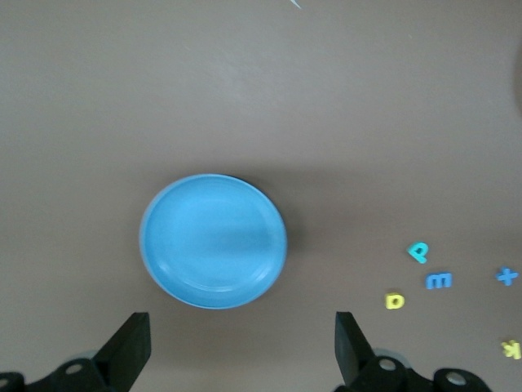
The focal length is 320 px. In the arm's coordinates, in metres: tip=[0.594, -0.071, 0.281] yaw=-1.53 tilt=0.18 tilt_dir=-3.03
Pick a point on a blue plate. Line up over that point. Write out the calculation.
Blue plate: pixel (213, 234)
Spot straight below the gripper: (252, 192)
Gap right in the picture ~ -0.059 m
Gap up in the picture ~ -0.063 m
Picture right, in the arm's axes = (cos(yaw), sin(yaw)) = (cos(-1.53), sin(-1.53)) = (0.041, -0.999)
Picture up, in the arm's axes = (-sin(yaw), cos(yaw)) = (0.999, 0.041)
Move = gap right * picture right + gap up * picture up = -0.059 * (0.041, -0.999) + (-0.063) * (0.999, 0.041) = (-0.065, 0.056) m
Goal = tip + move = (0.594, -0.071) + (-0.065, 0.056) = (0.529, -0.015) m
Length of the move = sqrt((-0.065)**2 + 0.056**2) = 0.086 m
Lined up already (within 0.02 m)? 0.086 >= 0.02, so no
